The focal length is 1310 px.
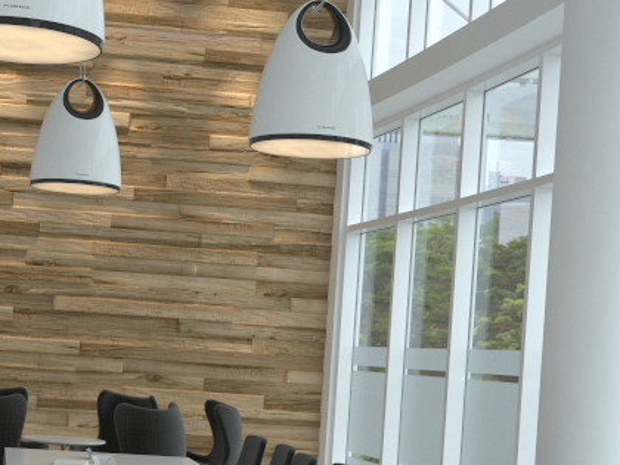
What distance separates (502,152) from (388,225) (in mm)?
2565

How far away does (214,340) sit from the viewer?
50.5 feet

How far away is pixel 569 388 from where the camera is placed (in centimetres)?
846

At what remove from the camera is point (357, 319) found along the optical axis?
605 inches

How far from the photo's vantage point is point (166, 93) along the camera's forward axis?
50.9 ft

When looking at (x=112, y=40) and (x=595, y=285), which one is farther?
(x=112, y=40)

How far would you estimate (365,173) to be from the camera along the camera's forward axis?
15590mm

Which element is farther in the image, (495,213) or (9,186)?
(9,186)

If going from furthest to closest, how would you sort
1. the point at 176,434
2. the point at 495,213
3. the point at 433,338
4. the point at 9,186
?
1. the point at 9,186
2. the point at 433,338
3. the point at 495,213
4. the point at 176,434

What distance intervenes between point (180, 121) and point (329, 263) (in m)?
2.44

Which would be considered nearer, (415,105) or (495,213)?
(495,213)

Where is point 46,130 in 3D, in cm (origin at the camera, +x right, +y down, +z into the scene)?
(-246, -96, 1216)

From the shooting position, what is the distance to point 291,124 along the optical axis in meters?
9.02

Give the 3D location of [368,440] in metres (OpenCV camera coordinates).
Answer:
(0.65, 2.33, 14.68)

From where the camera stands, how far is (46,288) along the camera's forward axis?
15.0 metres

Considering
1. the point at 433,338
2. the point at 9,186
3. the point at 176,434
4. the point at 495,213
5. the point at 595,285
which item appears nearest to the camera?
the point at 595,285

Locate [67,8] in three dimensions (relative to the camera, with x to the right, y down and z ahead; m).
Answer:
(-1.16, -1.07, 6.30)

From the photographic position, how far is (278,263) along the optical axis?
51.3ft

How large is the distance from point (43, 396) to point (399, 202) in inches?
183

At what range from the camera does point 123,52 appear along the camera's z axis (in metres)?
15.5

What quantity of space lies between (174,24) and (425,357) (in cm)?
512

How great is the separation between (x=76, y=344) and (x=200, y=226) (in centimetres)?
201

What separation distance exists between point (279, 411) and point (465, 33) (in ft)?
18.3
